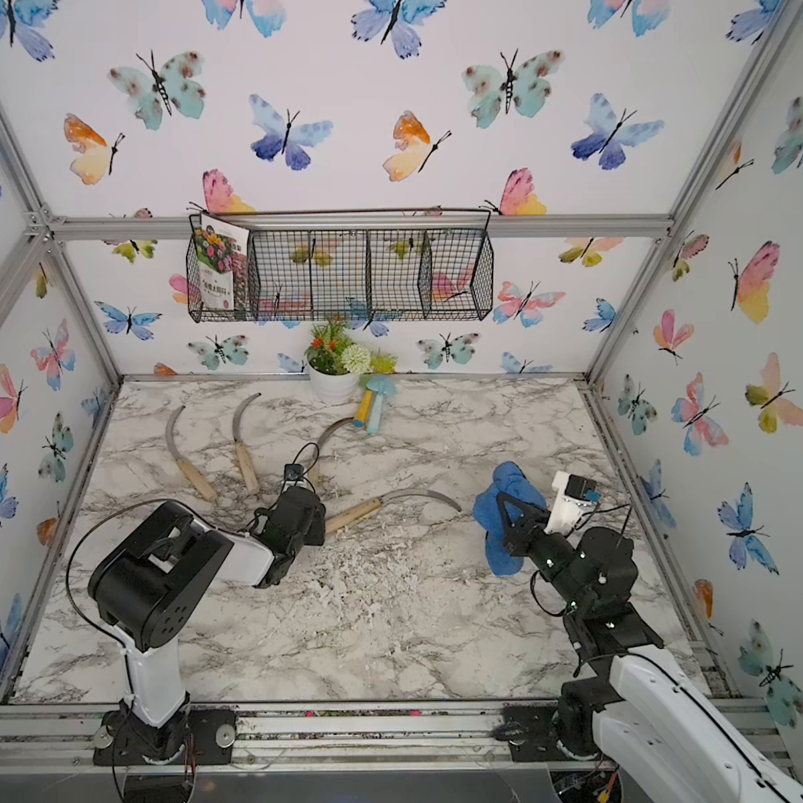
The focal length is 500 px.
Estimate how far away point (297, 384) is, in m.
1.22
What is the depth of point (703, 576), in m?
0.92
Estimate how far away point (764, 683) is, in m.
0.78
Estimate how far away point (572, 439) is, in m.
1.12
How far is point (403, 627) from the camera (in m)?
0.86
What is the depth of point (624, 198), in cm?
92.7
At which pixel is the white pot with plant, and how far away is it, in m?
(338, 365), 1.071 m
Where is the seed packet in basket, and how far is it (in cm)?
(219, 246), 89.5 cm
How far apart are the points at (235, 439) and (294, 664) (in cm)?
48.1
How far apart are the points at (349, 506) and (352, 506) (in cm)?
0.5
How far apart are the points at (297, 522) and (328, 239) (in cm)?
53.3
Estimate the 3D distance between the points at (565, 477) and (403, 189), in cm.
58.1
